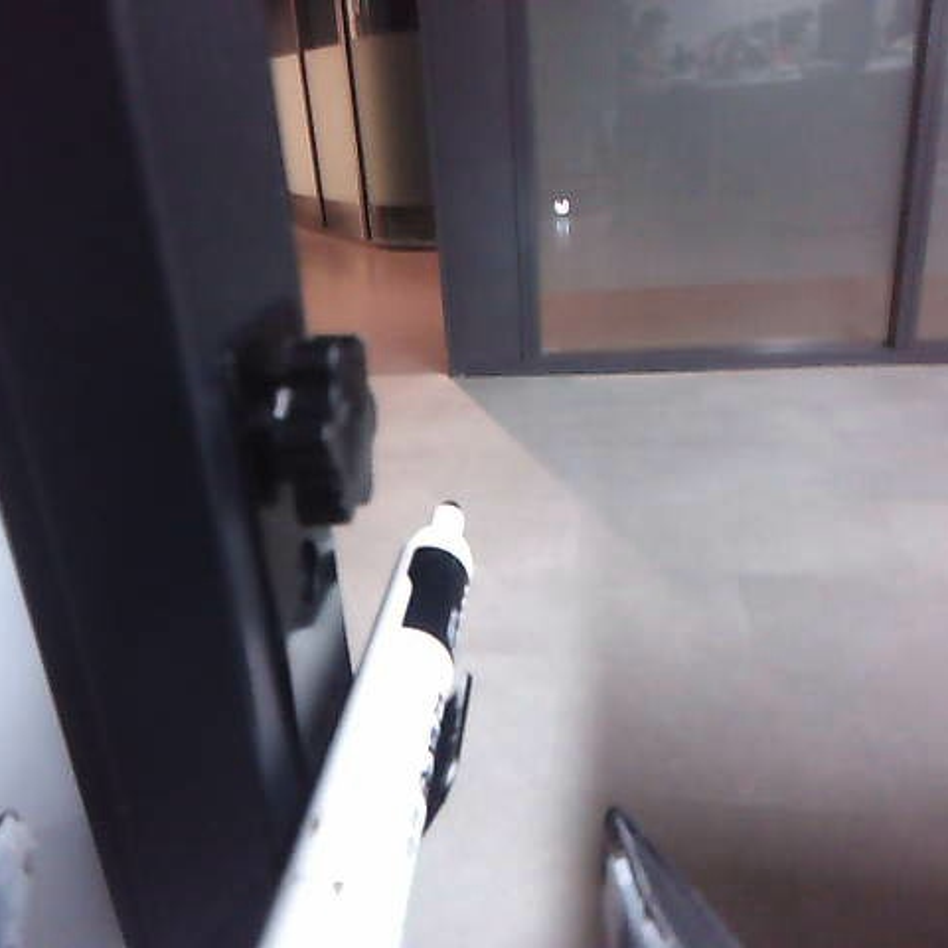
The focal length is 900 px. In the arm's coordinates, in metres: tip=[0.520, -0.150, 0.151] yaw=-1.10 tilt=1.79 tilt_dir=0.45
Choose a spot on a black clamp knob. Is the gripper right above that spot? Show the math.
Black clamp knob: pixel (313, 425)
Going straight down, the gripper lands at: (335, 942)
Gap right in the image ≈ 0.000 m
Gap up in the image ≈ 0.029 m
Image right, in the arm's axes = (cos(yaw), sin(yaw)) = (cos(-1.10), sin(-1.10)) = (0.454, -0.891)
Image up, in the arm's axes = (-sin(yaw), cos(yaw)) = (0.891, 0.454)
Move = gap right × image right + gap up × image up = 0.000 × (0.454, -0.891) + 0.029 × (0.891, 0.454) = (0.026, 0.013) m
Target = tip + move = (0.520, -0.150) + (0.026, 0.013) = (0.546, -0.137) m
Distance to move = √(0.026² + 0.013²) = 0.029 m
Lined up (within 0.02 m)? 0.029 ≥ 0.02, so no
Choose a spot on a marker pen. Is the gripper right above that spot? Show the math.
Marker pen: pixel (390, 743)
Going straight down, the gripper lands at: (335, 942)
Gap right in the image ≈ 0.005 m
Gap up in the image ≈ 0.032 m
Image right, in the arm's axes = (cos(yaw), sin(yaw)) = (cos(-1.10), sin(-1.10)) = (0.454, -0.891)
Image up, in the arm's axes = (-sin(yaw), cos(yaw)) = (0.891, 0.454)
Move = gap right × image right + gap up × image up = 0.005 × (0.454, -0.891) + 0.032 × (0.891, 0.454) = (0.031, 0.010) m
Target = tip + move = (0.520, -0.150) + (0.031, 0.010) = (0.551, -0.140) m
Distance to move = √(0.031² + 0.010²) = 0.033 m
Lined up (within 0.02 m)? 0.033 ≥ 0.02, so no
